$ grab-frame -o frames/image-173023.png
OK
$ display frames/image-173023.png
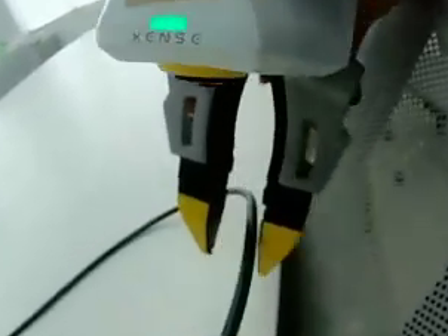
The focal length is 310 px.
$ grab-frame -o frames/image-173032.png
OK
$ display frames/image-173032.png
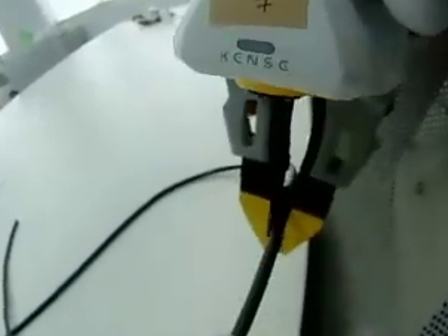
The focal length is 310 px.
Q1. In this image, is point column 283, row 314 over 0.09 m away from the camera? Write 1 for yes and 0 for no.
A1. 1

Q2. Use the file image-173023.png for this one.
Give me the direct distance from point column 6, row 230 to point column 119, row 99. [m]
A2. 0.343 m

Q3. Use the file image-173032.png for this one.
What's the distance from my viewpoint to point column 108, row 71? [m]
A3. 0.889 m

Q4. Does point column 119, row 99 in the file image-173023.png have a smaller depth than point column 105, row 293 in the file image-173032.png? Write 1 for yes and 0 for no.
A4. 0

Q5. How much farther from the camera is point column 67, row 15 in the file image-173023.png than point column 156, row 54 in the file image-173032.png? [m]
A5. 1.403 m

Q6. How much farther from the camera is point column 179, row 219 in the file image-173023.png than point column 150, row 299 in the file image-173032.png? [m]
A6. 0.059 m

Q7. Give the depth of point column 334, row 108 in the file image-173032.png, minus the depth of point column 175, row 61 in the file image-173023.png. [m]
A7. 0.055 m

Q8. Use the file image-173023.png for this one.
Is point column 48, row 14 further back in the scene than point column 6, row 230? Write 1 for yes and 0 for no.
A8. 1

